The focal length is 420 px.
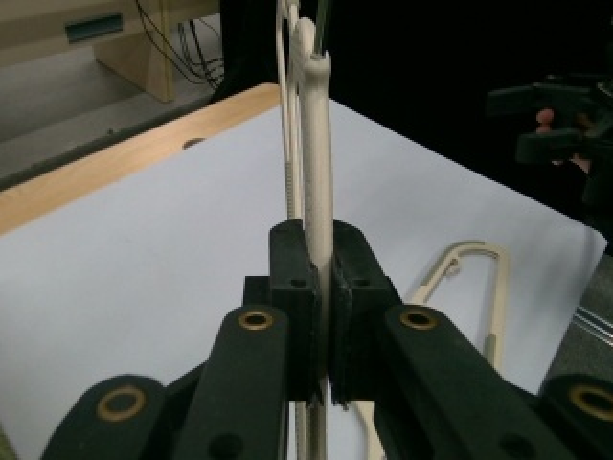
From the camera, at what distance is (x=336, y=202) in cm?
54.1

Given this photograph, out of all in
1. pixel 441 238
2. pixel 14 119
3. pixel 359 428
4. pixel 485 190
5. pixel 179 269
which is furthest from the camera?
pixel 14 119

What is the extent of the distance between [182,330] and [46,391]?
0.392ft

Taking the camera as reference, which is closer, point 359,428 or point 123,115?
point 359,428

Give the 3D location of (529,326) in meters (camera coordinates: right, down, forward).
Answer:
(0.228, 0.099, 0.447)

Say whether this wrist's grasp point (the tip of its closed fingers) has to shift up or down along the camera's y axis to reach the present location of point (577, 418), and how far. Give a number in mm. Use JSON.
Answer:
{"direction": "down", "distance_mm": 17}

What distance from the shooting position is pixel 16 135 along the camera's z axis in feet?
4.72

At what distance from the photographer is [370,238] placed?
0.50 metres

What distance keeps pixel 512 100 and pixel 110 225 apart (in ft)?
1.44

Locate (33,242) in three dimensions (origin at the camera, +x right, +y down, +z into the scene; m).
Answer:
(-0.292, 0.013, 0.418)

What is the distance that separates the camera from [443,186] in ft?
1.95

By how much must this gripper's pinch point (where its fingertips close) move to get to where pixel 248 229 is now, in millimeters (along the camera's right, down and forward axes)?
(-68, -9, 369)

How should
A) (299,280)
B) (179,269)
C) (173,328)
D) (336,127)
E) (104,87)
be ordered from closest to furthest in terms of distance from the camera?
(299,280) → (173,328) → (179,269) → (336,127) → (104,87)

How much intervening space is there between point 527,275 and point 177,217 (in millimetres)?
409

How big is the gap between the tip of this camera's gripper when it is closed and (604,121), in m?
0.34

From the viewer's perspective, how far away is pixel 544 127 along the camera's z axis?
410 mm

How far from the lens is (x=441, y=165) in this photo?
631 mm

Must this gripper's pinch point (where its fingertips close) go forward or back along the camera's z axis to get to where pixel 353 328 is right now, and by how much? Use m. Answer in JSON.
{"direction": "back", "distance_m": 0.033}

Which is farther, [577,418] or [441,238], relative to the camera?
[441,238]

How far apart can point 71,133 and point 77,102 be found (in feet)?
0.76

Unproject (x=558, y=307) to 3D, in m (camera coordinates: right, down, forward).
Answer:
(0.269, 0.084, 0.471)

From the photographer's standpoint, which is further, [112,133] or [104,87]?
[104,87]

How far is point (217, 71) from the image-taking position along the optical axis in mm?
1925

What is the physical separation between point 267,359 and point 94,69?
2.17m

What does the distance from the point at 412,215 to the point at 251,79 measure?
1200 mm

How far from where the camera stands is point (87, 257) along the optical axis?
16.39 inches

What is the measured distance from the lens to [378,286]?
0.08m
